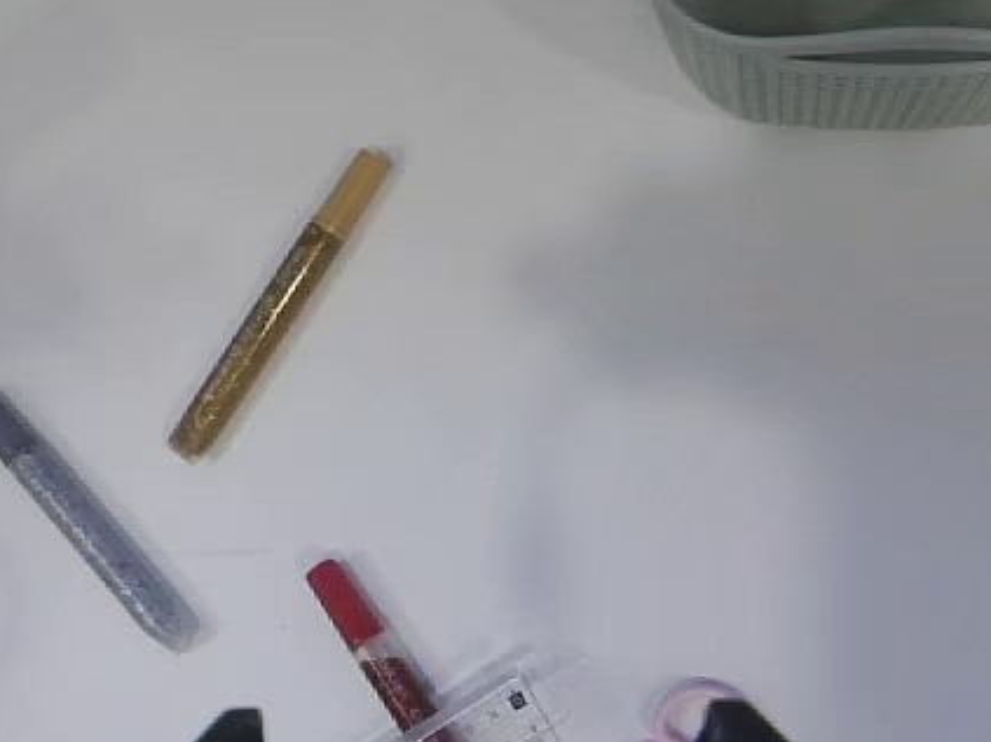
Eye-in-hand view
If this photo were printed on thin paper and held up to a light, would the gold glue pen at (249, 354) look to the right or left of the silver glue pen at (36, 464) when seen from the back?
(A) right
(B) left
(B) left
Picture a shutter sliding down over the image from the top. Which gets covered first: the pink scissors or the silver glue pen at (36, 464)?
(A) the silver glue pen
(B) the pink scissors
(A) the silver glue pen
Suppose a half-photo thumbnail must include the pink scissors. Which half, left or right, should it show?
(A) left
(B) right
(B) right
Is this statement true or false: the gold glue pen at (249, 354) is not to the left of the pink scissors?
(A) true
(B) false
(B) false
